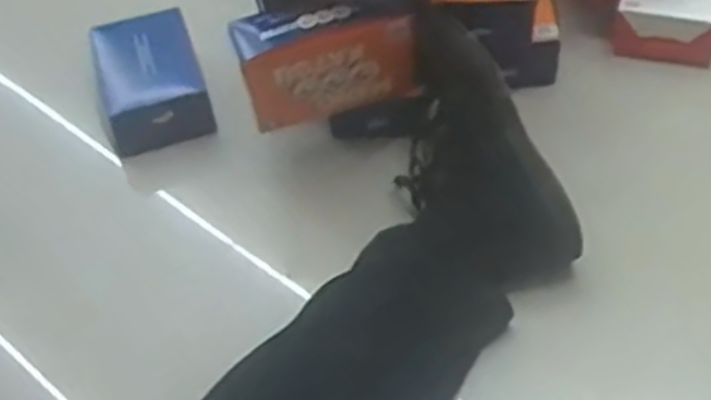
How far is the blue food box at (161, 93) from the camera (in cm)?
107.6
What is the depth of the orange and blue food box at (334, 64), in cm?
94.9
